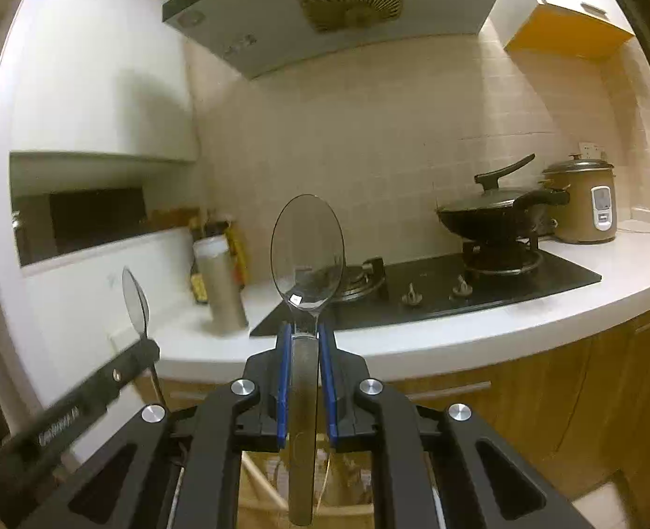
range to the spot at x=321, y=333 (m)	0.110
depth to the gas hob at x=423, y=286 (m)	0.603
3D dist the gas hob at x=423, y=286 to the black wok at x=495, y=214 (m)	0.220
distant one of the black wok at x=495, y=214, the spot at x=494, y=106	spot at x=494, y=106
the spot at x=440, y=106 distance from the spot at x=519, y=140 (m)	0.306
